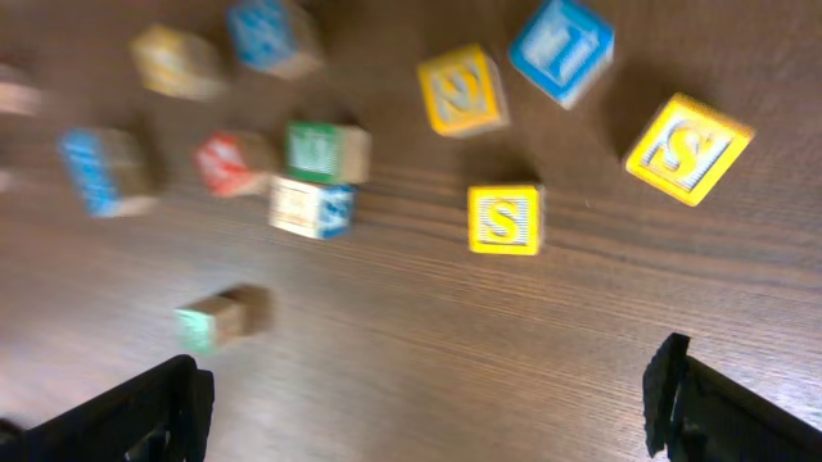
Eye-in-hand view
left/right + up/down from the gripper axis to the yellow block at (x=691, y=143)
right by 10.9 cm, then up by 3.5 cm
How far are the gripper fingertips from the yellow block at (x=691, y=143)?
14.4 cm
